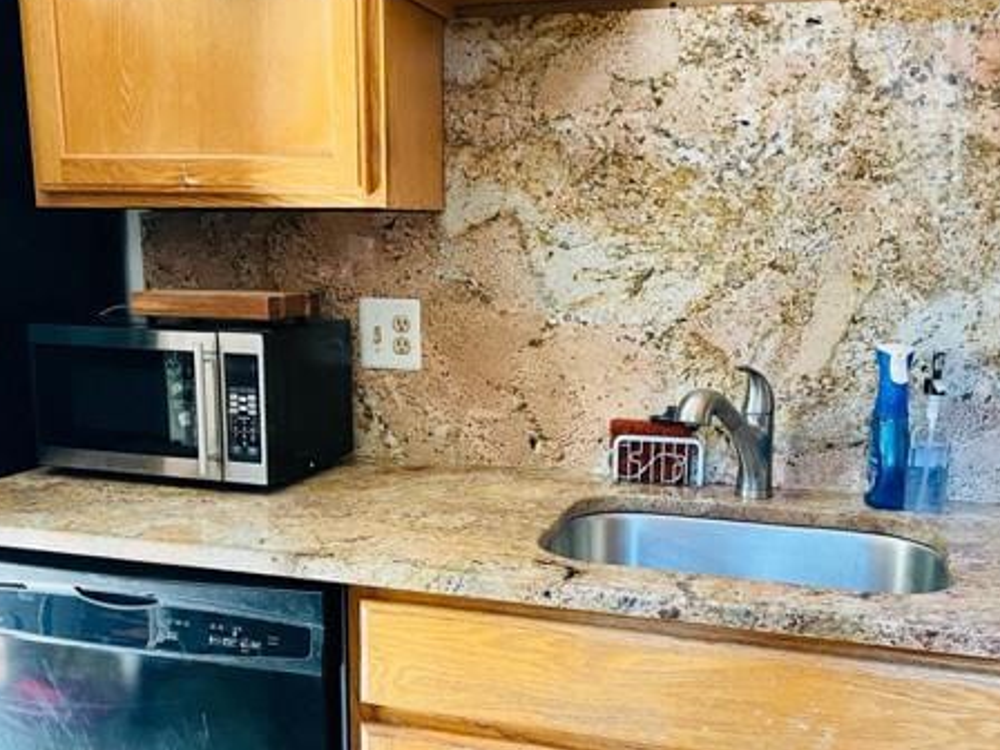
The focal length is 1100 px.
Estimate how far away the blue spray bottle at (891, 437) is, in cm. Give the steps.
Edges: (898, 343), (885, 510)
Physical size ≈ 24.9 cm
Size in the image = sqrt((898 - 885)^2 + (510 - 343)^2) = 168 px
Depth = focal length * physical size / size in the image = 1100 * 24.9 / 168 = 163.0 cm
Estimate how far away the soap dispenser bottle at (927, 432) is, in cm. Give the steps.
Edges: (941, 351), (924, 513)
Physical size ≈ 24.7 cm
Size in the image = sqrt((941 - 924)^2 + (513 - 351)^2) = 163 px
Depth = focal length * physical size / size in the image = 1100 * 24.7 / 163 = 166.7 cm
